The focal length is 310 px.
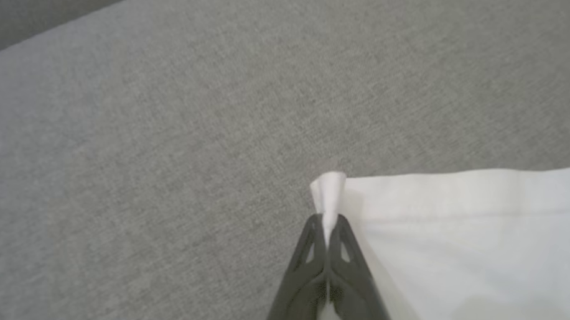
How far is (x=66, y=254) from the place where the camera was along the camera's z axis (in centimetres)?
10.5

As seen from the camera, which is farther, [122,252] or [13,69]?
[13,69]

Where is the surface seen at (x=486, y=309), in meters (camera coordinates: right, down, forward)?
(0.065, 0.048, 0.085)

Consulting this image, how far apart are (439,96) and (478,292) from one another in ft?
0.25

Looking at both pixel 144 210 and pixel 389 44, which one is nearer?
pixel 144 210

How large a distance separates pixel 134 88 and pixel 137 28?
3.3cm

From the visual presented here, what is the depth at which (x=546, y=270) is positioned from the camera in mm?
87

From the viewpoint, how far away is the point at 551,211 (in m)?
0.10

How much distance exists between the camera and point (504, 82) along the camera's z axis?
0.12 m

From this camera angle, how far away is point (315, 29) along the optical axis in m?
0.14

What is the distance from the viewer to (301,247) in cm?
8.4

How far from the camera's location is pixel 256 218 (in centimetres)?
10.5

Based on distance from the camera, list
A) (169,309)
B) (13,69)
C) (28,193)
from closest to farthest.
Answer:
1. (169,309)
2. (28,193)
3. (13,69)

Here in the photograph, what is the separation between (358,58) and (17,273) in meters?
0.14

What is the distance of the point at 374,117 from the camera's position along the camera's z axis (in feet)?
0.39

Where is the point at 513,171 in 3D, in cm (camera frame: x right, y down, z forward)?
(8.7, 0.3, 10.5)

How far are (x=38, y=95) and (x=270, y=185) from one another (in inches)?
4.04

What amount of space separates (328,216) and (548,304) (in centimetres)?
7.9

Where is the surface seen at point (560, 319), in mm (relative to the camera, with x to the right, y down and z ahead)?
(89, 51, 80)

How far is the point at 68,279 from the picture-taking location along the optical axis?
0.10 m

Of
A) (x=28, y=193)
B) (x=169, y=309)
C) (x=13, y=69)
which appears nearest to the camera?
(x=169, y=309)

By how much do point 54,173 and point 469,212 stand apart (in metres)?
0.15

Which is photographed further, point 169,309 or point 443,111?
point 443,111
